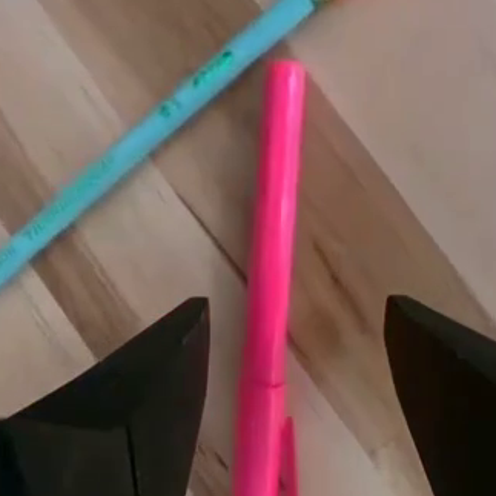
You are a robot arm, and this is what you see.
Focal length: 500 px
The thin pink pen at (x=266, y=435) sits 3.0 cm from the gripper's fingertips.
